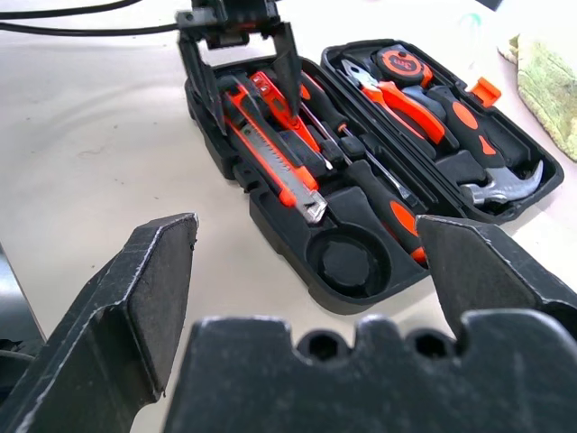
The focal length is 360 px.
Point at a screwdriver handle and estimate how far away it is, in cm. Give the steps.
Pixel: (393, 214)
Edge pixels: (379, 219), (400, 202)
Apparent span = sqrt((400 - 379)**2 + (219 - 202)**2) = 27 px
Actual span ~ 2.0 cm
Depth = focal length * actual span / apparent span = 360 * 2.0 / 27 = 26.7 cm
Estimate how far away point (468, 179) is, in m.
0.302
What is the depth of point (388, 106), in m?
0.349
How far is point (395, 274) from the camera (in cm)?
23.5
